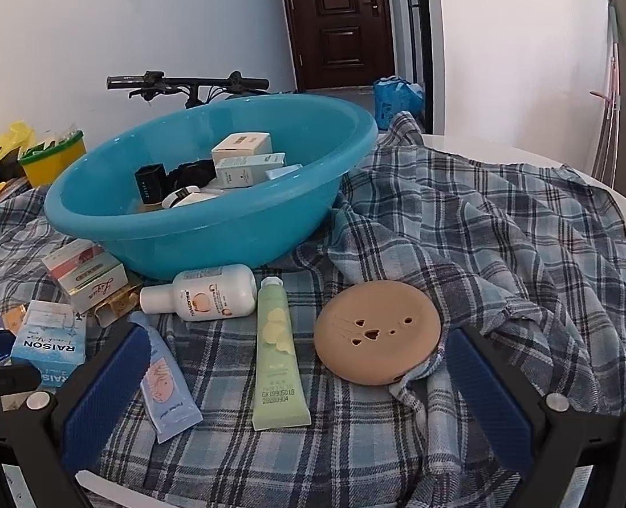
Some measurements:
> What is the true 3D distance from pixel (467, 81) to pixel (362, 76)? Give it in feet.
About 9.2 feet
> Estimate how far from the lens pixel (341, 58) is. Give it in feet.
About 12.0 feet
> From the camera, how far is pixel (467, 81)? Give it in feet.
About 4.3 feet
> From the camera's point of view, which is nearer: pixel (334, 15) or pixel (303, 377)?
Pixel (303, 377)
